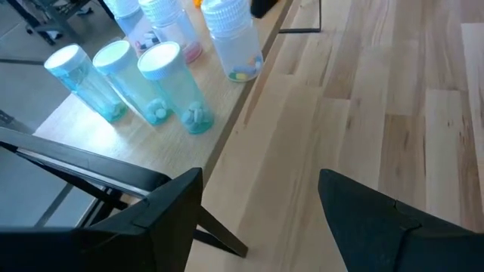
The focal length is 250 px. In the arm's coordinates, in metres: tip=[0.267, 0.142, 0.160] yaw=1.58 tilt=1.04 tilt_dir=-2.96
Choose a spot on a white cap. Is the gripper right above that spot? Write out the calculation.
White cap: at (64, 60)
Where the gripper would land: (302, 263)
Offset right in the picture: about -0.130 m
Offset up in the picture: about 0.093 m
Picture right, in the arm's axes = (cos(yaw), sin(yaw)) = (cos(1.58), sin(1.58)) = (-0.009, 1.000)
Picture up, in the arm's axes = (-sin(yaw), cos(yaw)) = (-1.000, -0.009)
Move = offset right * picture right + offset up * picture up = -0.130 * (-0.009, 1.000) + 0.093 * (-1.000, -0.009) = (-0.092, -0.131) m
Goal = tip + move = (0.267, 0.142) + (-0.092, -0.131) = (0.175, 0.011) m
Length of the move = sqrt((-0.092)^2 + (-0.131)^2) = 0.160 m
Lined up (within 0.02 m)? 0.160 >= 0.02, so no
